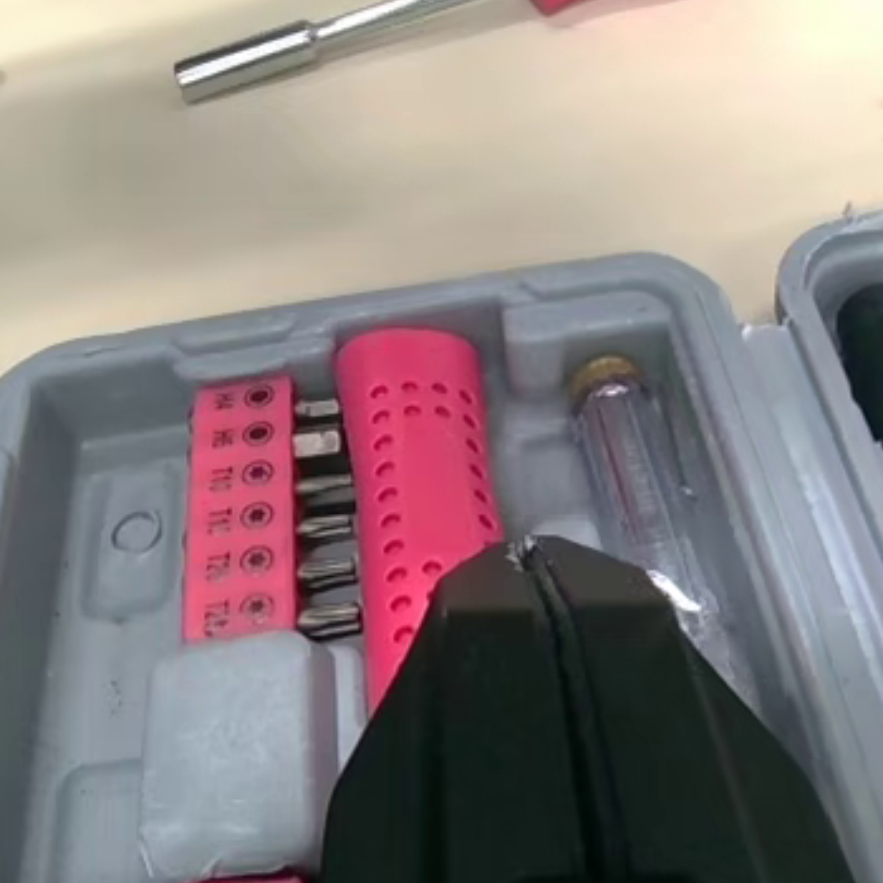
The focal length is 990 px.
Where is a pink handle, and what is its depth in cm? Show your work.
Location: (409, 382)
Endpoints: (358, 519), (493, 506)
Size in pixels = sqrt((493 - 358)^2 + (519 - 506)^2) = 136 px
Actual size: about 2.0 cm
Depth = focal length * actual size / size in pixels = 990 * 2.0 / 136 = 14.6 cm
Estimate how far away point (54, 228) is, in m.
0.227
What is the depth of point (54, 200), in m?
0.233
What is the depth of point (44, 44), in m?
0.276
